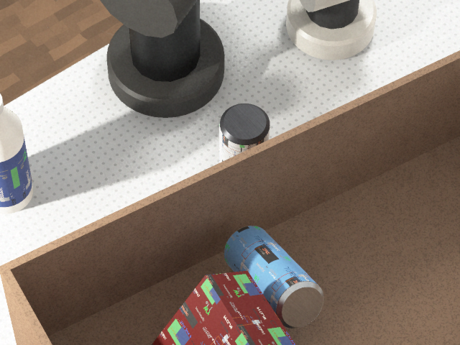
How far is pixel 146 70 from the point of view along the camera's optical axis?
70.70 inches

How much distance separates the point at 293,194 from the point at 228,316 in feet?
0.833

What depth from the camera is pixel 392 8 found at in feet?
6.267

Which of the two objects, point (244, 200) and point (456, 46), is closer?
point (244, 200)

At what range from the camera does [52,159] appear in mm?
1787

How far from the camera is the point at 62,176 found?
1.775 metres

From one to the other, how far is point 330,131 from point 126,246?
0.245m

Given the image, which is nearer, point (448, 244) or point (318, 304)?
point (318, 304)

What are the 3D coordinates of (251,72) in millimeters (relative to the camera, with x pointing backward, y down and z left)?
(-1856, -118, -25)

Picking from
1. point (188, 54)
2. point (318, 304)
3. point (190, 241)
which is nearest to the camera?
point (318, 304)

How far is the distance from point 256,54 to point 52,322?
0.431 metres

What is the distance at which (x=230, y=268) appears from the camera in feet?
5.611

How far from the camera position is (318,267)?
1712 mm

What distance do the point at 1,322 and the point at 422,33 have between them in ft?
2.019

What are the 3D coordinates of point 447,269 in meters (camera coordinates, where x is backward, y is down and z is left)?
(-1.712, 0.106, -0.237)

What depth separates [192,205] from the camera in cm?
160.6

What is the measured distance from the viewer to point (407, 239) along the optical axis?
173.2 cm
